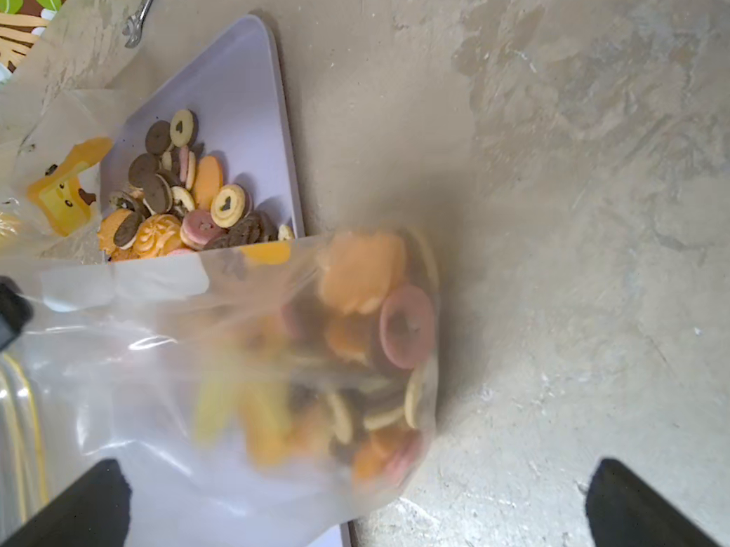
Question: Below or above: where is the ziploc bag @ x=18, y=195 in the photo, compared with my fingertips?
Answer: above

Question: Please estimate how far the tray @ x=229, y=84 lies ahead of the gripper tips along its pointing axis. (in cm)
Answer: 31.4 centimeters

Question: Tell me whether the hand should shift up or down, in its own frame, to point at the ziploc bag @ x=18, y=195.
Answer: down

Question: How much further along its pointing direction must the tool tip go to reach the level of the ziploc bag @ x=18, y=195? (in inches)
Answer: 10.6 inches

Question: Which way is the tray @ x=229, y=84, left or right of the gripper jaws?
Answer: left

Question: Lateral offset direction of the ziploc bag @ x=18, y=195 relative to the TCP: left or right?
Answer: left

